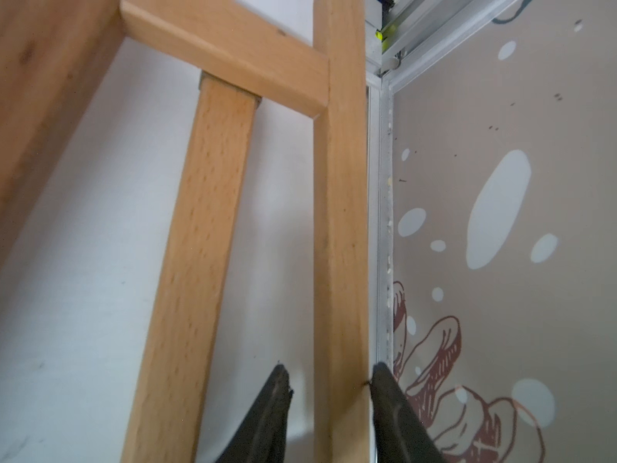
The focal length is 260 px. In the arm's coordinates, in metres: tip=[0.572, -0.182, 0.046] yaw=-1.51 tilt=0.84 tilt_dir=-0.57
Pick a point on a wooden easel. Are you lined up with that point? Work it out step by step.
Wooden easel: at (38, 47)
Going straight down, the gripper lands at: (332, 376)
Offset right in the picture ~ -0.084 m
Offset up in the picture ~ 0.079 m
Picture right, in the arm's axes = (cos(yaw), sin(yaw)) = (cos(-1.51), sin(-1.51)) = (0.061, -0.998)
Picture up, in the arm's axes = (-sin(yaw), cos(yaw)) = (0.998, 0.061)
Move = offset right * picture right + offset up * picture up = -0.084 * (0.061, -0.998) + 0.079 * (0.998, 0.061) = (0.074, 0.089) m
Goal = tip + move = (0.572, -0.182) + (0.074, 0.089) = (0.646, -0.093) m
Length of the move = sqrt(0.074**2 + 0.089**2) = 0.116 m
Lined up (within 0.02 m)? 0.116 >= 0.02, so no
